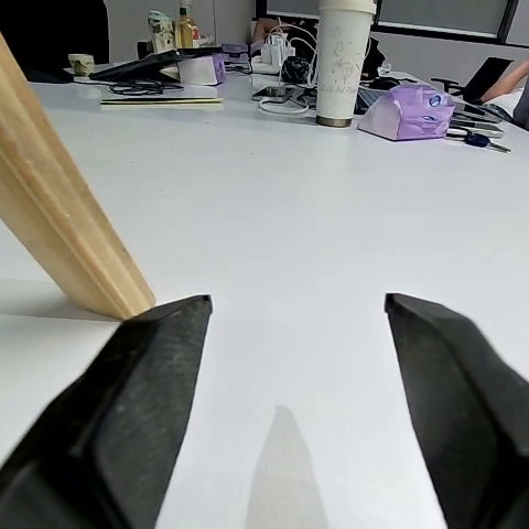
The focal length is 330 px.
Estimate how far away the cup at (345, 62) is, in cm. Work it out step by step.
True size ≈ 6.9 cm
Endpoints: (318, 61), (363, 64)
Apparent size = √((363 - 318)² + (64 - 61)²) = 45 px
Depth = focal length × true size / apparent size = 330 × 6.9 / 45 = 50.6 cm
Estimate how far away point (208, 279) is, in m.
0.20
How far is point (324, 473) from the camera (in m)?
0.12
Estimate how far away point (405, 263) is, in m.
0.24
